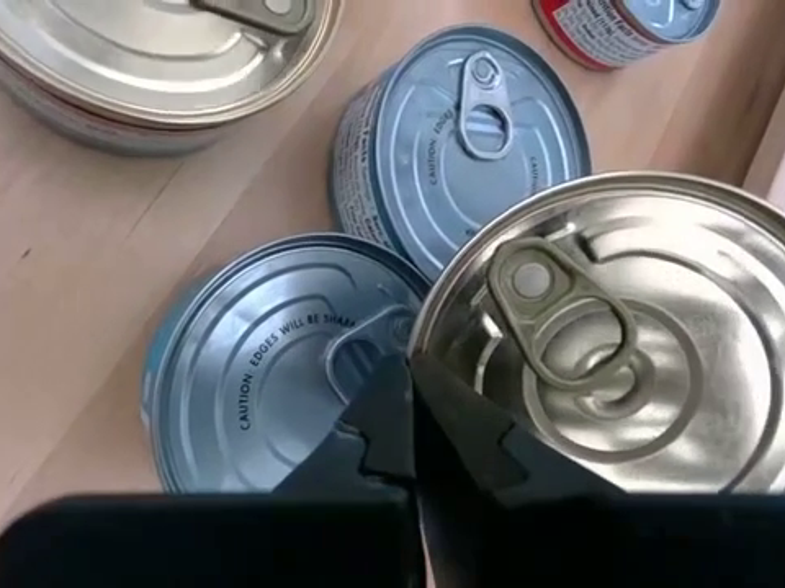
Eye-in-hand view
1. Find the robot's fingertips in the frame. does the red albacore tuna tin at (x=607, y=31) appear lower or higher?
higher
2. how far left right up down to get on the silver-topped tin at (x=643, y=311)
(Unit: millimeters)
right by 58; up by 9
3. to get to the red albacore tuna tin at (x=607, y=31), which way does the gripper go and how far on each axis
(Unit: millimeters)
right by 92; up by 79; forward by 139
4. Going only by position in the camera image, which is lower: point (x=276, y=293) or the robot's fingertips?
the robot's fingertips
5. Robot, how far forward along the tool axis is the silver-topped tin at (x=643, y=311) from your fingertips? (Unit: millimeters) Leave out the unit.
18
